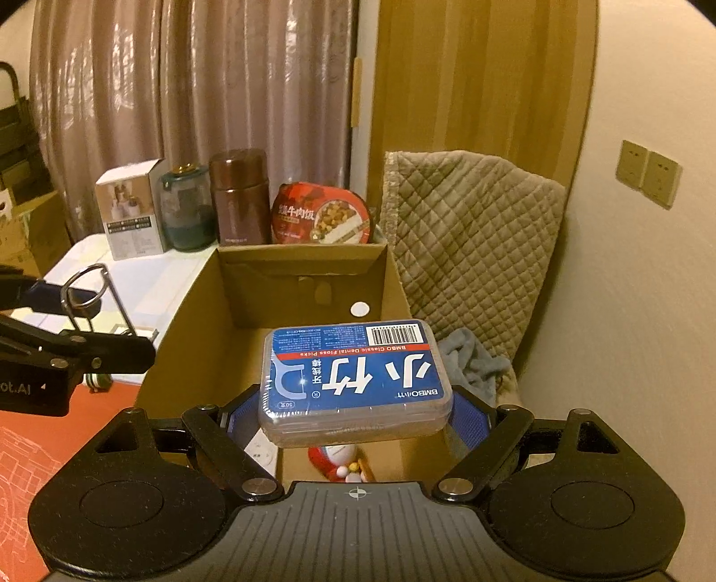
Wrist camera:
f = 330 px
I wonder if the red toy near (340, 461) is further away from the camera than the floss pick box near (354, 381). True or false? true
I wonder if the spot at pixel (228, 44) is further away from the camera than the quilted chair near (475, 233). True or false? true
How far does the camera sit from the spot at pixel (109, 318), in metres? about 0.450 metres
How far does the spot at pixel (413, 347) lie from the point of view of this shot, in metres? about 0.139 metres
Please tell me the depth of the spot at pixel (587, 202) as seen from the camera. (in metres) about 0.608 metres
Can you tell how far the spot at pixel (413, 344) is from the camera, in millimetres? about 140 millimetres
